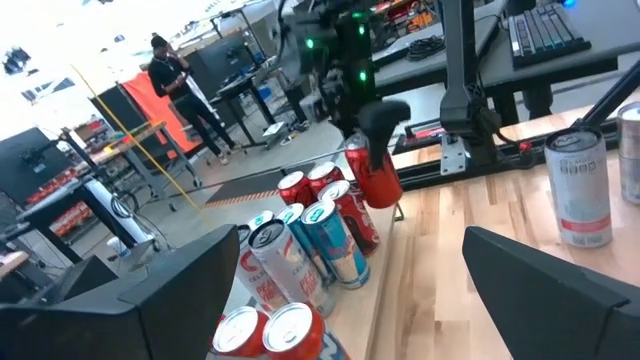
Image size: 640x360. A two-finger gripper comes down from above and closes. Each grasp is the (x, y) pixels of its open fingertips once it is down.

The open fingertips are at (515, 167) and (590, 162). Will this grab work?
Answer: No

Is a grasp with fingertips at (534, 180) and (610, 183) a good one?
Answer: No

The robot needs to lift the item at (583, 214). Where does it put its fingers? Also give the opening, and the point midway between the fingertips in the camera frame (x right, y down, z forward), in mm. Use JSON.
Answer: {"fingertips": [[537, 164], [619, 156]], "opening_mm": 79, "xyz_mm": [310, -27, 393]}

